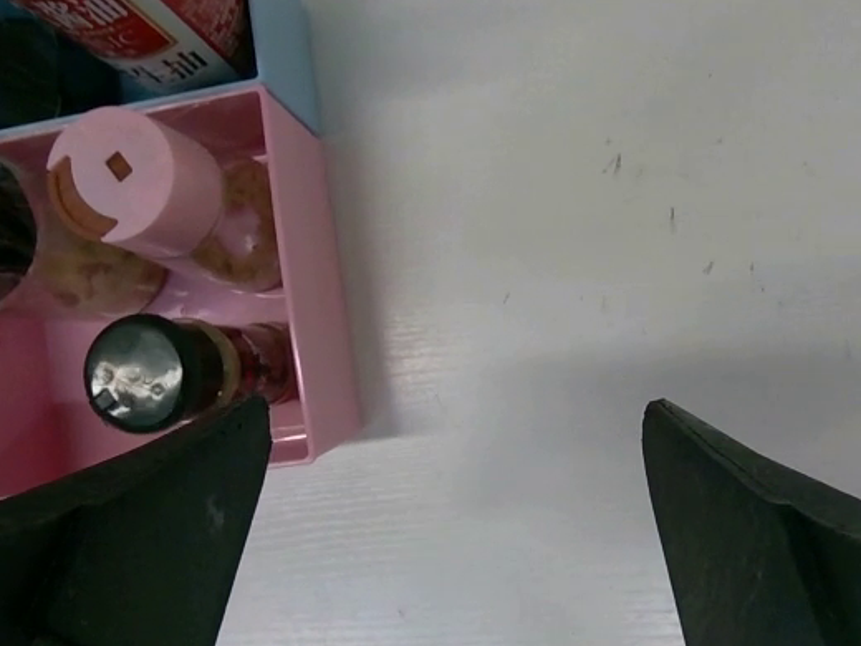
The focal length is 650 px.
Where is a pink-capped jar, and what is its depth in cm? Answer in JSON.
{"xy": [138, 186], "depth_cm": 21.5}
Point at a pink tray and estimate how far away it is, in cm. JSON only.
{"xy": [17, 426], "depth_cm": 30.8}
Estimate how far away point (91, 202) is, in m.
0.22
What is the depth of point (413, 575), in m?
0.32
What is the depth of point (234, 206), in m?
0.25
